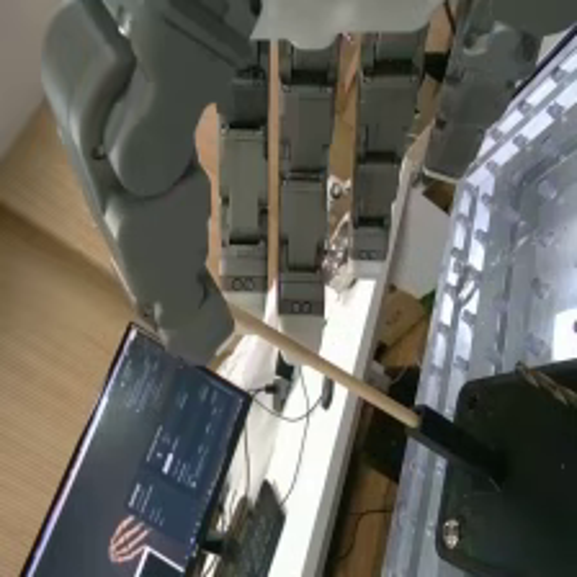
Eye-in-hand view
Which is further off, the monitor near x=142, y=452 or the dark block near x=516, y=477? the monitor
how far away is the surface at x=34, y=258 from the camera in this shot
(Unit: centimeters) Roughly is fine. 243 centimeters
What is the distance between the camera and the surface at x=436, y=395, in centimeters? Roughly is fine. 24 centimeters
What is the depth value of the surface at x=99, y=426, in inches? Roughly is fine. 31 inches
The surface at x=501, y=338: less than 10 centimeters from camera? no
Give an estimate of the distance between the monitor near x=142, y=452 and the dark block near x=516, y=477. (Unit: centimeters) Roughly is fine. 81 centimeters
